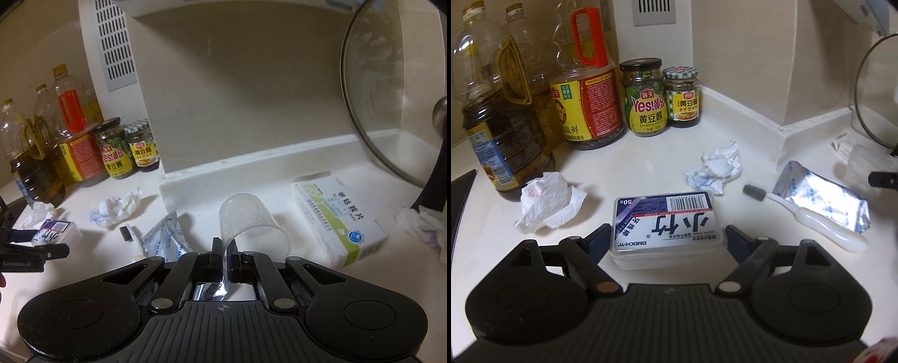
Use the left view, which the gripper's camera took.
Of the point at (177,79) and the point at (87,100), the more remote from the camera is the point at (87,100).
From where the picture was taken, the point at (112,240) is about 26.4 centimeters away.
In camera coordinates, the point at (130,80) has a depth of 37.3 centimeters.
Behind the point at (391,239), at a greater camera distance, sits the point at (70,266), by 5.1 centimeters.
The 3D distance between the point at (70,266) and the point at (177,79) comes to 28.5 centimeters.
